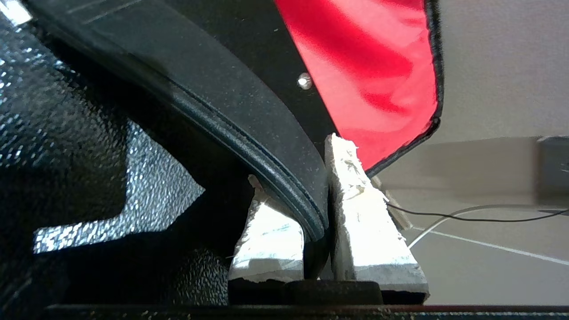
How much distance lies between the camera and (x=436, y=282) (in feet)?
2.016

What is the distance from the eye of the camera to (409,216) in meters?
0.587

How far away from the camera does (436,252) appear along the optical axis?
62.4 centimetres

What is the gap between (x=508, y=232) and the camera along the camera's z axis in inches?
18.37
